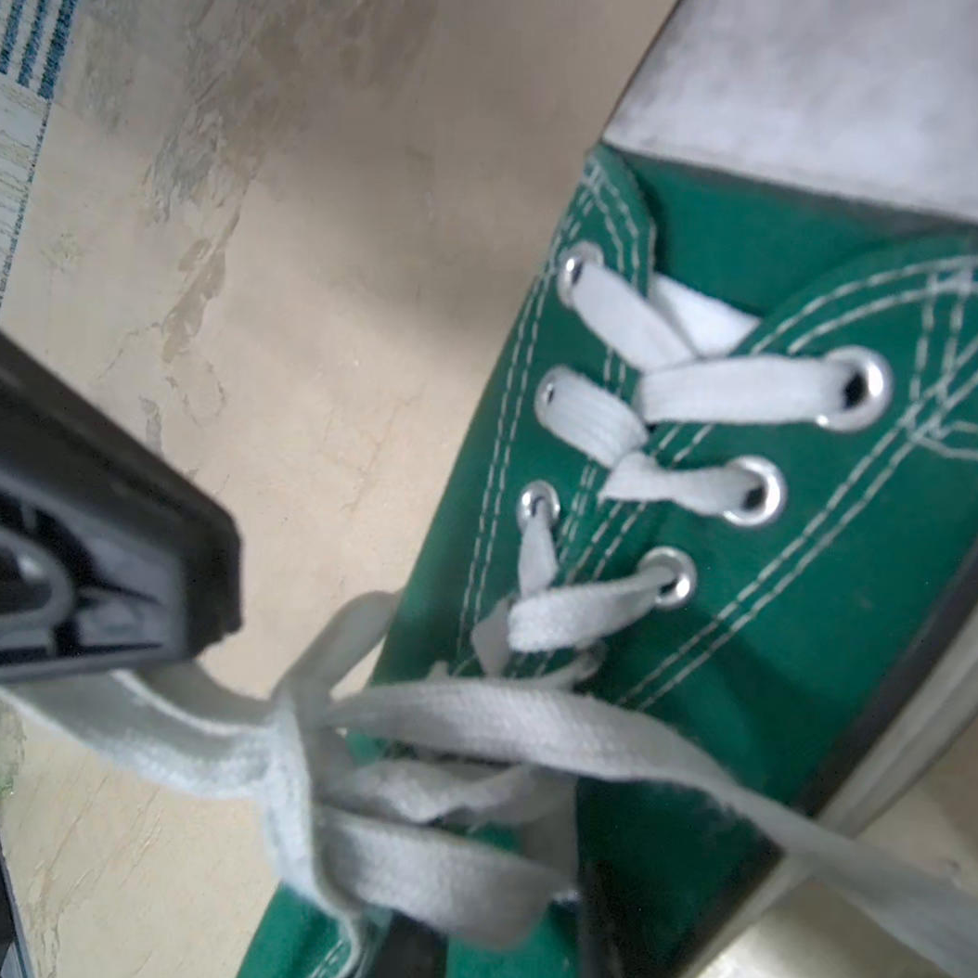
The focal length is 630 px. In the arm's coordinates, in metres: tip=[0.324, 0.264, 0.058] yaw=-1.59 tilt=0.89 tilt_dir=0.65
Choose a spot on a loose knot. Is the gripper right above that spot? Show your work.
Loose knot: at (292, 760)
Spot straight below the gripper: (541, 890)
Gap right in the picture ≈ -0.008 m
Gap up in the picture ≈ 0.023 m
Picture right, in the arm's axes = (cos(yaw), sin(yaw)) = (cos(-1.59), sin(-1.59)) = (-0.019, -1.000)
Picture up, in the arm's axes = (-sin(yaw), cos(yaw)) = (1.000, -0.019)
Move = gap right × picture right + gap up × picture up = -0.008 × (-0.019, -1.000) + 0.023 × (1.000, -0.019) = (0.023, 0.008) m
Goal = tip + move = (0.324, 0.264) + (0.023, 0.008) = (0.347, 0.272) m
Distance to move = √(0.023² + 0.008²) = 0.024 m
Lined up (within 0.02 m)? 0.024 ≥ 0.02, so no
